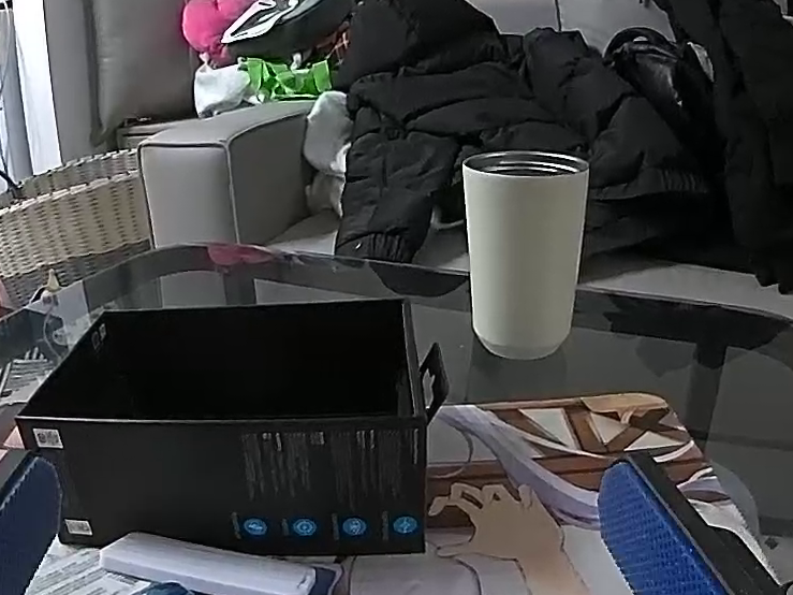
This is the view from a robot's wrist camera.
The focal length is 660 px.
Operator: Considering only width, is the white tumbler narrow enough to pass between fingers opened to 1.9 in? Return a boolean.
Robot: False
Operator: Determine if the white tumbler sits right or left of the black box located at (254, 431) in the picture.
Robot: Right.
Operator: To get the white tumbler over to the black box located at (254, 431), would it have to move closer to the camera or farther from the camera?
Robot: Closer.
